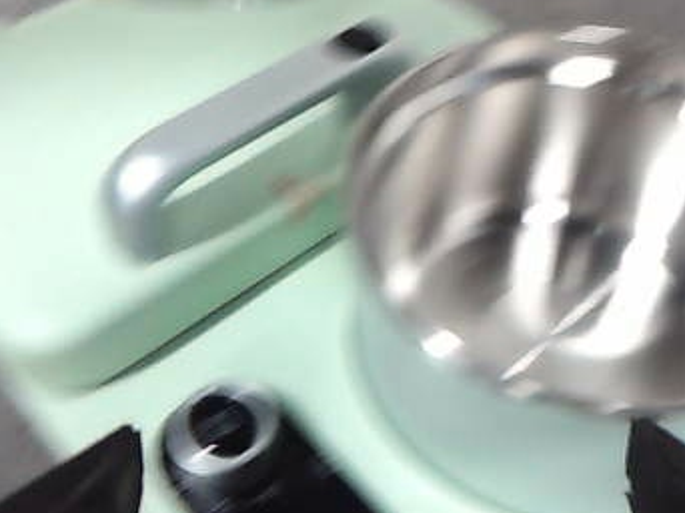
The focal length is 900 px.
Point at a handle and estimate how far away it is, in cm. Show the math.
Location: (365, 53)
Edge pixels: (113, 228), (372, 23)
Apparent size = sqrt((372 - 113)^2 + (228 - 23)^2) = 330 px
True size: about 12.7 cm
Depth = focal length * true size / apparent size = 900 * 12.7 / 330 = 34.6 cm
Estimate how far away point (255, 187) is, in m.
0.348
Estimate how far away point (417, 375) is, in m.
0.270
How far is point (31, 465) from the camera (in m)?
0.370
